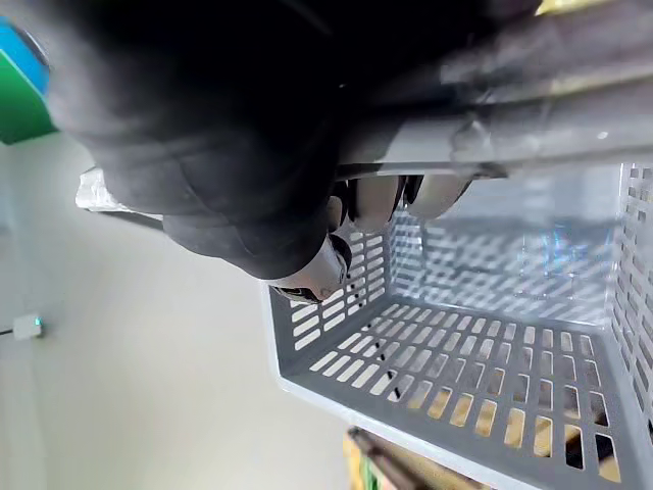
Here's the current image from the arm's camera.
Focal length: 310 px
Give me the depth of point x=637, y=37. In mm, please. About 44 millimetres.
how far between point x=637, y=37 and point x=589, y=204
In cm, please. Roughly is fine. About 29 centimetres.
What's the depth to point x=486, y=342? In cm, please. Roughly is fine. About 29 centimetres.
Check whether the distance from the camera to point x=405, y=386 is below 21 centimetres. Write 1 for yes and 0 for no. 0
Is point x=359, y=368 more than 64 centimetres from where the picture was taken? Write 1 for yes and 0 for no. 0
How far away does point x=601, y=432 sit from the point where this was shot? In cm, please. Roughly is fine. About 19 centimetres.
